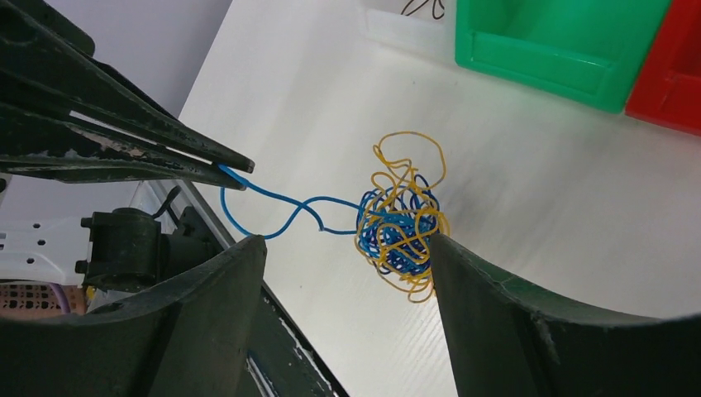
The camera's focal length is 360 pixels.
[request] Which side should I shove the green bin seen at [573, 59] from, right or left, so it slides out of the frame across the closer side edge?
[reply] left
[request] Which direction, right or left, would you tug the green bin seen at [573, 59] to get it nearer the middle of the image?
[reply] left
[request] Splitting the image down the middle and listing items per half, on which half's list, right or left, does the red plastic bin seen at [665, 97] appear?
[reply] right
